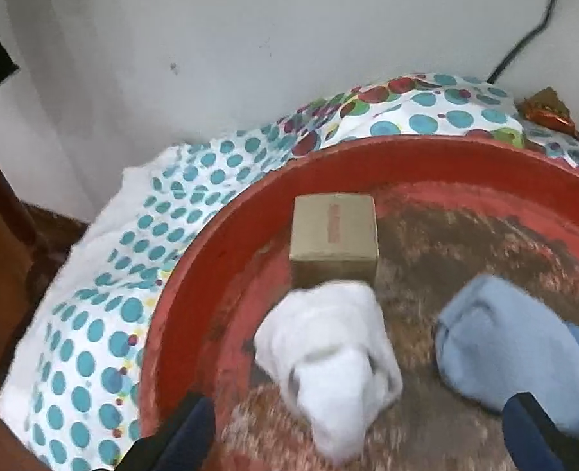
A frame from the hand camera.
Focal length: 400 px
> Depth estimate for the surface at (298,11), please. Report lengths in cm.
Around 41.2 cm.
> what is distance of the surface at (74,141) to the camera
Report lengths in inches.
About 33.0 in from the camera.
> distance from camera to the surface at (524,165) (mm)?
About 247 mm.
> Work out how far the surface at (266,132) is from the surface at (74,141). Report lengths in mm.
My estimate is 580 mm.
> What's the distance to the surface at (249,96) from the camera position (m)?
It's 0.534 m away.
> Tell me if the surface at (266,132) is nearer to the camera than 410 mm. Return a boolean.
false
